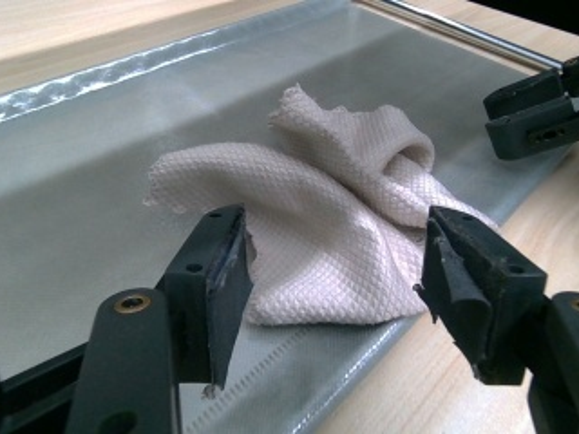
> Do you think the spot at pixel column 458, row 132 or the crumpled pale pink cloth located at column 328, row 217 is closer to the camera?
crumpled pale pink cloth located at column 328, row 217
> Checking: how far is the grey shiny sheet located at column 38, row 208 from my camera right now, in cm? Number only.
18.8
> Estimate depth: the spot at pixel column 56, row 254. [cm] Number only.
17.0
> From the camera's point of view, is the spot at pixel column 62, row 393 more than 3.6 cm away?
Yep.
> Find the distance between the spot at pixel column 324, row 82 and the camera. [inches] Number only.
11.3
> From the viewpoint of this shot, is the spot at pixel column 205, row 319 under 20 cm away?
Yep.
